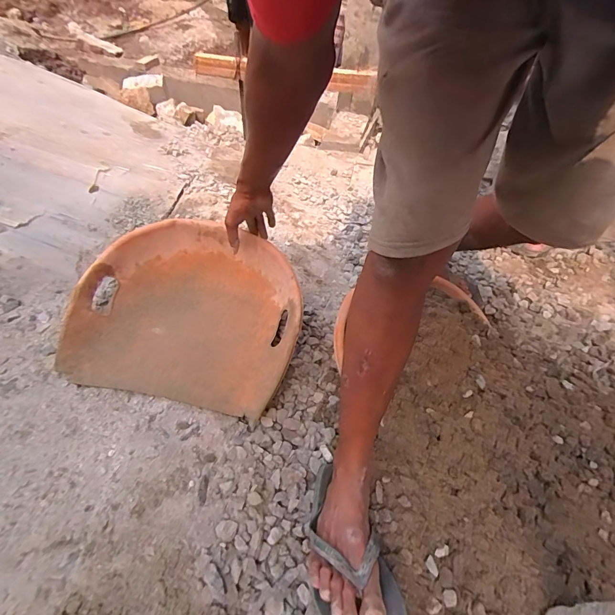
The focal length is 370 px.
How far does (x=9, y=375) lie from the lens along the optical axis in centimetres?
63.1

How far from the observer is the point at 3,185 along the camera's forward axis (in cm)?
94.5

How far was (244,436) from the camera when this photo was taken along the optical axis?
0.632 metres

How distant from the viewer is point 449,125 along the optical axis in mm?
351

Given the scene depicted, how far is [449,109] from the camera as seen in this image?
0.351 m

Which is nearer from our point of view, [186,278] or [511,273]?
[186,278]

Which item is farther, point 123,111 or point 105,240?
point 123,111

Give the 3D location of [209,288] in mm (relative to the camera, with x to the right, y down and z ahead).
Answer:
(-220, -42, 827)

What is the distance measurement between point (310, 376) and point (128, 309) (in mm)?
401

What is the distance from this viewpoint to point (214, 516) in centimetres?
52.1

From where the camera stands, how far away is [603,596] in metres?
0.579

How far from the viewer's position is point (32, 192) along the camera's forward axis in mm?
940

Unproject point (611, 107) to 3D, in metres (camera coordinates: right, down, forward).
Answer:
(0.341, -0.224, 0.413)

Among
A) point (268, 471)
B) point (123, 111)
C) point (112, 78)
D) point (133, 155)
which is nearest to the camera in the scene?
point (268, 471)

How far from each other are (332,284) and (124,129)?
94.5cm

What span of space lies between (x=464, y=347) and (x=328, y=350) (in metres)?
0.291

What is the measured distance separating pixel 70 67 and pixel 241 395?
1.963 metres

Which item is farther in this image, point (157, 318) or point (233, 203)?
point (157, 318)

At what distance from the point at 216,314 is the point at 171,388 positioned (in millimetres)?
208

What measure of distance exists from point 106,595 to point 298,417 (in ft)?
1.242

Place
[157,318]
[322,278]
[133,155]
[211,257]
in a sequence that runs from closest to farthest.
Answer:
[157,318] < [211,257] < [322,278] < [133,155]

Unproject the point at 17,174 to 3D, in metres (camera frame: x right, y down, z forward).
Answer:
(-0.763, -0.350, 0.973)

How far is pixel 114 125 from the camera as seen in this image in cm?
126.7
